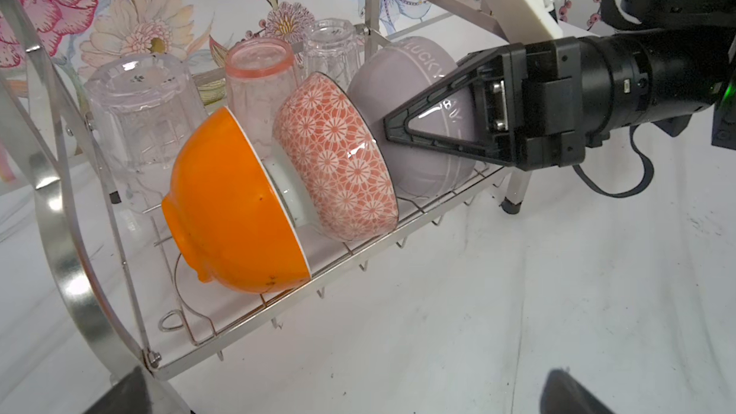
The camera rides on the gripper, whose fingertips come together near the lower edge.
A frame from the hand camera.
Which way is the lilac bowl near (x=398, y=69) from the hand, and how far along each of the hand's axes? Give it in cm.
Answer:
right by 3.9, up by 2.2, forward by 20.9
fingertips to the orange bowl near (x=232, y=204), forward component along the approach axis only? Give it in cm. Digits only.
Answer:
12.6
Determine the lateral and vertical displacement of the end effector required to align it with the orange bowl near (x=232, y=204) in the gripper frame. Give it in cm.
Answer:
left by 6.0, down by 2.7
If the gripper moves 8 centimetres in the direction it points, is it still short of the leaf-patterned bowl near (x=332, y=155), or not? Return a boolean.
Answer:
true
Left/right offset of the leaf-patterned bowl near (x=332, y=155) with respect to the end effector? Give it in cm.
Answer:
left by 0.6
